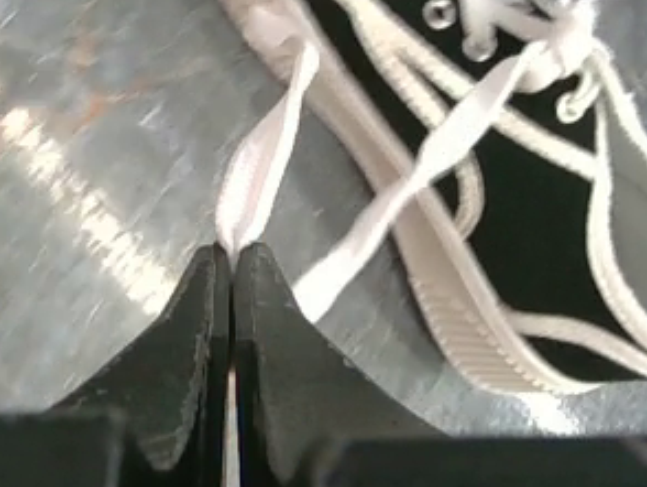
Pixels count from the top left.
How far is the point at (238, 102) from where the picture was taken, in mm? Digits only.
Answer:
265
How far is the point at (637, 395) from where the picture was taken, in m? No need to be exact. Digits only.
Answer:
0.41
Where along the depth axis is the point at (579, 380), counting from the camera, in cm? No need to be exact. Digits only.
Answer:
30
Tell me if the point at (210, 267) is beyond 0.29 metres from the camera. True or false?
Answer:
false
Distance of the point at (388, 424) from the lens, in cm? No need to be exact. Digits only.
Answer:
8
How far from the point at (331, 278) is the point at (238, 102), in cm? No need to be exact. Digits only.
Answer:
7
